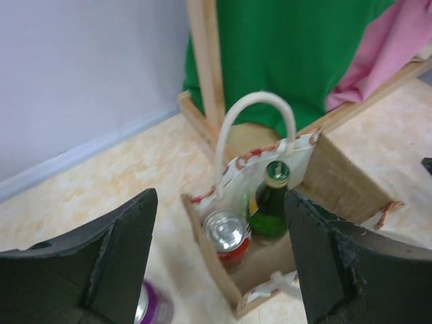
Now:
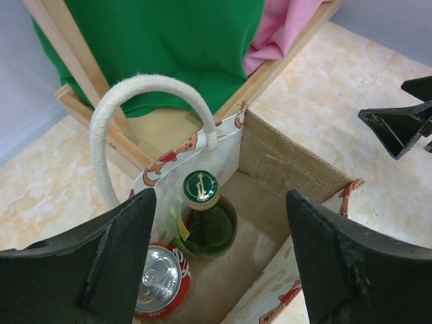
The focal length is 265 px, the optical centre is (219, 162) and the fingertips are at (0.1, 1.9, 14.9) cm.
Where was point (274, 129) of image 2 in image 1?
[340, 150]
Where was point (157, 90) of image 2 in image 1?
[268, 102]
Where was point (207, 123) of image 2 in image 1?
[290, 134]
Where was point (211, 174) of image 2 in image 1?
[287, 165]
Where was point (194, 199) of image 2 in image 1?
[272, 177]
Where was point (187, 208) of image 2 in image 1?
[263, 186]
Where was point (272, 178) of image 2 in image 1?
[329, 195]
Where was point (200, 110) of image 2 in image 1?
[288, 122]
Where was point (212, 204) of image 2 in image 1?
[283, 185]
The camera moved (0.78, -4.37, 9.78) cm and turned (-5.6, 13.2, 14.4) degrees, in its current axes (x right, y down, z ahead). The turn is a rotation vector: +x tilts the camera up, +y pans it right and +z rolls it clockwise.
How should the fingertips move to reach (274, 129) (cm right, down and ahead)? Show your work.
Match in image 1: (340, 150)
Lens distortion: small
Without the rotation = (340, 150) rotated by (5.6, -13.2, -14.4) degrees = (264, 105)
Disparity in y = 105 − 129 = -24 px
Pixels from centre = 105 − 162 = -57 px
Depth = (focal length × move down − pixels from centre × move ahead) ÷ disparity = (265 × (-4.37) − (-57) × 9.78) ÷ (-24) = (-1158.05 − (-557.46)) ÷ (-24) = -600.59 ÷ (-24) = 25.0 cm
Right of the camera = (x − centre x) × depth ÷ focal length = (274 − 219) × 25.0 ÷ 265 = 5.2 cm
Down from the camera = (y − centre y) × depth ÷ focal length = (129 − 162) × 25.0 ÷ 265 = -3.1 cm
Offset = (right, down, depth) − fingertips = (5.2, -3.1, 25.0) − (0.1, 1.9, 14.9) = (5.1, -5.0, 10.1) cm
Would the fingertips close on that exact spot? no
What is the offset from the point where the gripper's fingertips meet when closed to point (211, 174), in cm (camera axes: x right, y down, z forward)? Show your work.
Match in image 1: (287, 165)
Lens distortion: small
Without the rotation = (287, 165) rotated by (5.6, -13.2, -14.4) degrees = (221, 130)
Disparity in y = 130 − 174 = -44 px
Pixels from centre = 130 − 162 = -32 px
Depth = (focal length × move down − pixels from centre × move ahead) ÷ disparity = (265 × (-4.37) − (-32) × 9.78) ÷ (-44) = (-1158.05 − (-312.96)) ÷ (-44) = -845.09 ÷ (-44) = 19.2 cm
Right of the camera = (x − centre x) × depth ÷ focal length = (211 − 219) × 19.2 ÷ 265 = -0.6 cm
Down from the camera = (y − centre y) × depth ÷ focal length = (174 − 162) × 19.2 ÷ 265 = 0.9 cm
Offset = (right, down, depth) − fingertips = (-0.6, 0.9, 19.2) − (0.1, 1.9, 14.9) = (-0.7, -1.0, 4.3) cm
Would the fingertips close on that exact spot? no
